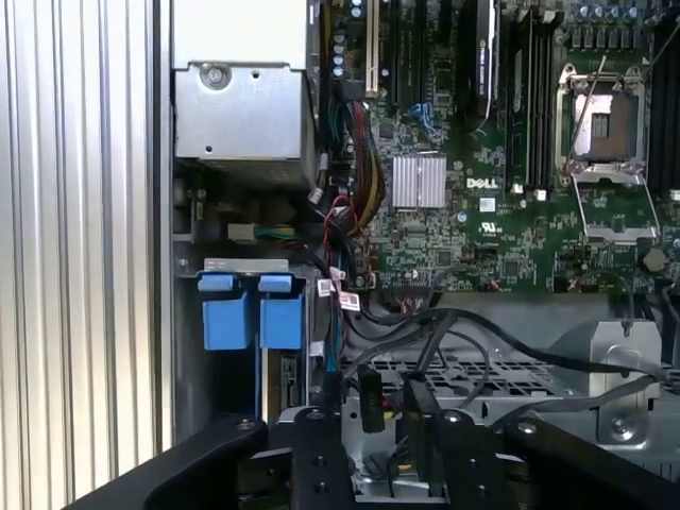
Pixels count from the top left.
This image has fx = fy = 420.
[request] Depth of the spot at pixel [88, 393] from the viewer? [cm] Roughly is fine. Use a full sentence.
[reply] In camera coordinates, the spot at pixel [88, 393] has a depth of 37 centimetres.
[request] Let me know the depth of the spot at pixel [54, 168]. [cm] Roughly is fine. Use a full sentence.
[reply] From where the picture was taken, the spot at pixel [54, 168] is about 36 centimetres away.
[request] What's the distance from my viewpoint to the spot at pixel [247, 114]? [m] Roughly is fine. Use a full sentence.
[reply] Along the camera's viewing axis, the spot at pixel [247, 114] is 0.21 metres out.
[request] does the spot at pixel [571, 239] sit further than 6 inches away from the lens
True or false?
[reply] True.
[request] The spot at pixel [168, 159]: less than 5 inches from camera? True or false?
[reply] False.
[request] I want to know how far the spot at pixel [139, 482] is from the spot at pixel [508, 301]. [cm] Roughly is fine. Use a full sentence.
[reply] The estimated distance from the spot at pixel [508, 301] to the spot at pixel [139, 482] is 34 centimetres.
